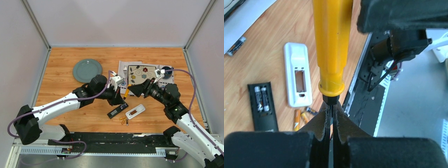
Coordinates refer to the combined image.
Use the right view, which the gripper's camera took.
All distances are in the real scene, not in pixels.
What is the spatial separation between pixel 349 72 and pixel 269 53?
0.197 meters

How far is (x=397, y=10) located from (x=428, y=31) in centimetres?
32.5

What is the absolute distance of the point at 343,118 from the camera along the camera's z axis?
0.098 metres

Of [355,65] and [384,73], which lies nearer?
[355,65]

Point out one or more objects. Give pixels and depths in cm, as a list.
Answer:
- screwdriver (332, 46): 7.8 cm

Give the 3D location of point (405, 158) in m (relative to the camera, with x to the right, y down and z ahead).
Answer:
(0.015, 0.016, 0.032)

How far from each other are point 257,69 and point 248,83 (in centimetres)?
3.1

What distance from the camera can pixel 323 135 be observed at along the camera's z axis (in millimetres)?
69

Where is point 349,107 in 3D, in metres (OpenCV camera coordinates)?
(0.033, 0.060, 0.378)

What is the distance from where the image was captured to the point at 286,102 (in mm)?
301

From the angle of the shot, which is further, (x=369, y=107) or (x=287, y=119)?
(x=369, y=107)

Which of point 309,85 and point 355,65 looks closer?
point 309,85

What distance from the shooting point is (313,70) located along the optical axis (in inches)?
13.58

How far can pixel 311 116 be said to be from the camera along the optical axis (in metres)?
0.324

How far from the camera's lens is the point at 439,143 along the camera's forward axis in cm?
56.7

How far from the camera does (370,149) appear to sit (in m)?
0.033

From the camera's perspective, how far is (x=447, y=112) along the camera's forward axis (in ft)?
2.102

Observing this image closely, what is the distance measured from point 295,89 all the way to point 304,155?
272 mm
